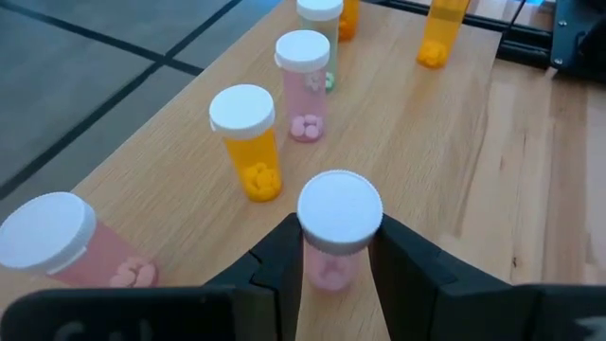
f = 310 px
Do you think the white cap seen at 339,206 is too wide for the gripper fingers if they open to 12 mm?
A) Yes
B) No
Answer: A
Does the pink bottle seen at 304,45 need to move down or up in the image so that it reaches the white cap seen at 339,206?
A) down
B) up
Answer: A
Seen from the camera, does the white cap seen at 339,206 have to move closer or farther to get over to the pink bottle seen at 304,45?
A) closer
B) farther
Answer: B
